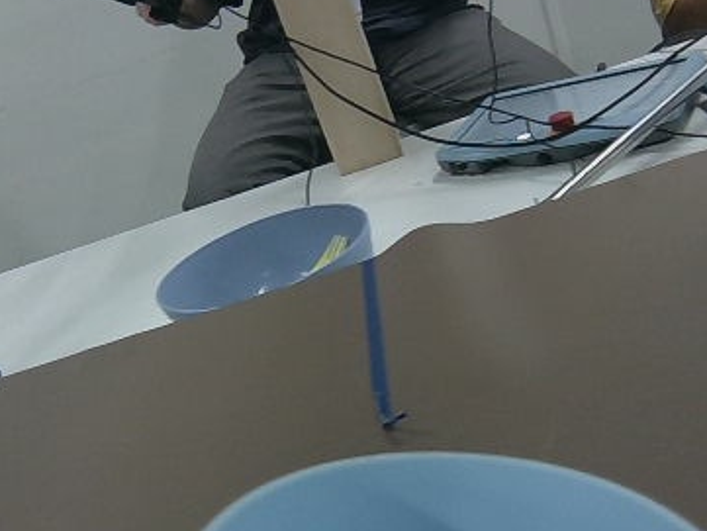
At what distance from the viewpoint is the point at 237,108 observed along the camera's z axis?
1487 mm

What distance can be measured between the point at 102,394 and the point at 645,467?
15.12 inches

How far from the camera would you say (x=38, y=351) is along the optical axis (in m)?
1.056

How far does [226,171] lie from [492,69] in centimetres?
44.8

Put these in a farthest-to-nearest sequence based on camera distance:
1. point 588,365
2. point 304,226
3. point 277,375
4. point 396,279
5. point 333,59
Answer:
point 333,59, point 304,226, point 396,279, point 277,375, point 588,365

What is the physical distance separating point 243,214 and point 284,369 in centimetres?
71.5

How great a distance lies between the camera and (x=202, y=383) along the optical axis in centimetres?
58.8

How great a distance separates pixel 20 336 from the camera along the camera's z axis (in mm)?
1126

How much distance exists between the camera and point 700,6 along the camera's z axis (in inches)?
58.19

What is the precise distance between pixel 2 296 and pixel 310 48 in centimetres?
55.9

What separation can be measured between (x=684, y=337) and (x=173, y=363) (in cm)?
34.4

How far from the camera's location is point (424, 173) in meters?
1.156

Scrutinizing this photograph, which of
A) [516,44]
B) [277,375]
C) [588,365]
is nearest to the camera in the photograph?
[588,365]

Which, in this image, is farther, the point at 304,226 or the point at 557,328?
the point at 304,226

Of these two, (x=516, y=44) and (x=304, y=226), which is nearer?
(x=304, y=226)

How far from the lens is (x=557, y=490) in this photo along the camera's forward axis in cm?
18.5

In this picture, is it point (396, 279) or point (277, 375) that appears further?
point (396, 279)

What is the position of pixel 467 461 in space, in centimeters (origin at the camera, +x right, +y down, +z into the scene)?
(2.4, 4.2, 19.3)

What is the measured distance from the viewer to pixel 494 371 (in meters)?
0.482

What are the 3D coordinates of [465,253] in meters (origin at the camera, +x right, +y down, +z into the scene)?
(0.078, -0.008, 0.632)

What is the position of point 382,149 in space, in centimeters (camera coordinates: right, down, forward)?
(4.0, -15.8, 125.0)

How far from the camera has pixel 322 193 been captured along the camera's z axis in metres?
1.232

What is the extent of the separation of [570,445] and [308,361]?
0.206 meters
